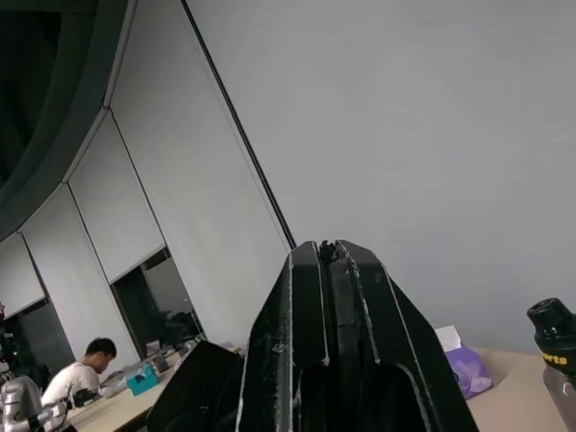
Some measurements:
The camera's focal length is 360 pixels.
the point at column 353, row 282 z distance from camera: 75 millimeters
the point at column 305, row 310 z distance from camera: 67 millimeters
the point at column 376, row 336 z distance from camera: 62 millimeters
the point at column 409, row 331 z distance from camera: 63 millimeters
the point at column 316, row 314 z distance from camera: 66 millimeters
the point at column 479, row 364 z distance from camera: 576 millimeters
